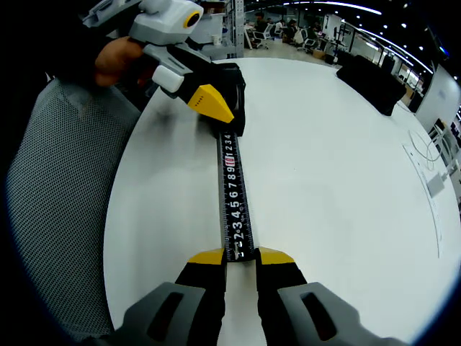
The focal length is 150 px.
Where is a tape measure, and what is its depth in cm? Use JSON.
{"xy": [235, 223], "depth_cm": 12.4}
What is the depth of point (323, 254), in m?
0.116
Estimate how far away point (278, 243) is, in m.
0.126
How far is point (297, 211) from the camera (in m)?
0.141
